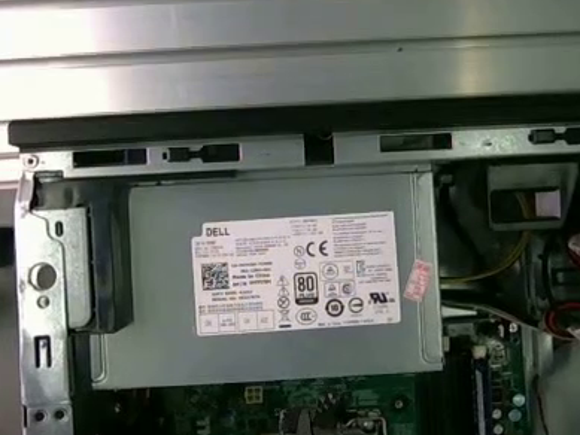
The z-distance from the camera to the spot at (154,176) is 21.5 cm.
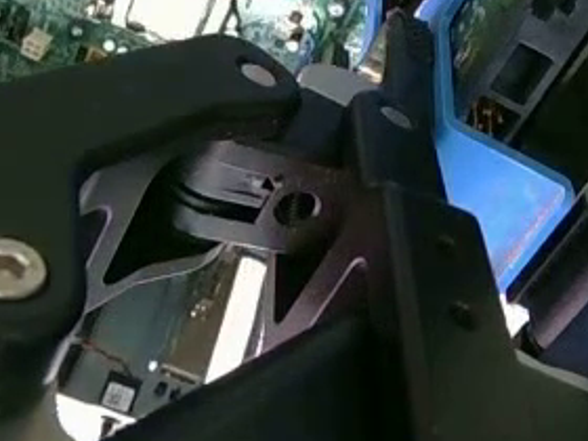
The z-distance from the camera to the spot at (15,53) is 46.0 cm.
